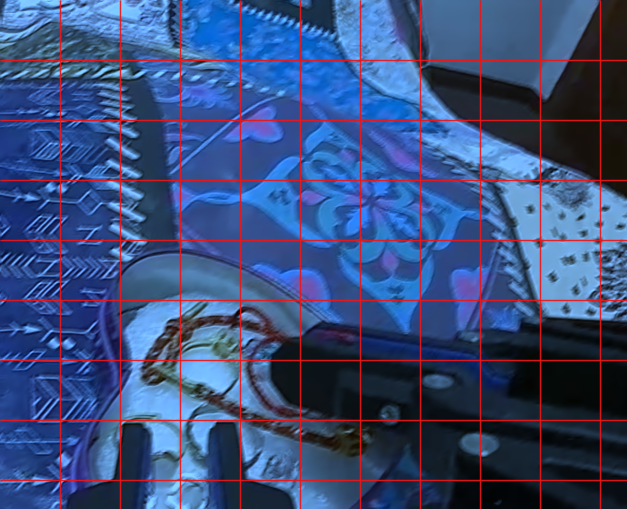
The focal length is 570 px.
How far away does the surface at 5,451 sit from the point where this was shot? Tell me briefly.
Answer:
Close to 135 mm.
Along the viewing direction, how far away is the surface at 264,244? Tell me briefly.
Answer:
It's 230 mm away.
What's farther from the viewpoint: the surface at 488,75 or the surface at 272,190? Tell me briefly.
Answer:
the surface at 488,75
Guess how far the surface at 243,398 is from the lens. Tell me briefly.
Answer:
That's 157 mm.
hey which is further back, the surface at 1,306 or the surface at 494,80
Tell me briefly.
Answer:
Looks like the surface at 494,80.
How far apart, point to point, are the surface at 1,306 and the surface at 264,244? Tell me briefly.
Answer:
Roughly 106 mm.
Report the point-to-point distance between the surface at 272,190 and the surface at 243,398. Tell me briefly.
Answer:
About 111 mm apart.
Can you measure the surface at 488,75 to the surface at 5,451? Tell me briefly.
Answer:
Approximately 2243 mm.
